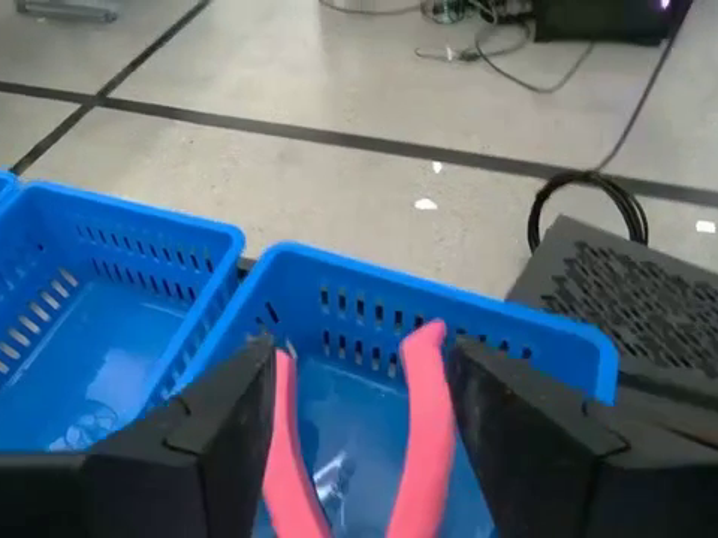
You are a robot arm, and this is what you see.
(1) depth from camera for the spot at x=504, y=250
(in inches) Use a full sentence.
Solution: In camera coordinates, the spot at x=504, y=250 has a depth of 52.4 inches.
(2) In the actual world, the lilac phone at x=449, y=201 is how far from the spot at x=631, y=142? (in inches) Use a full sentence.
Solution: I can't tell, because I don't see any lilac phone.
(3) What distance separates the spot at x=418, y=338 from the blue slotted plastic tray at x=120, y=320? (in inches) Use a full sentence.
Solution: The estimated distance from the blue slotted plastic tray at x=120, y=320 to the spot at x=418, y=338 is 5.7 inches.
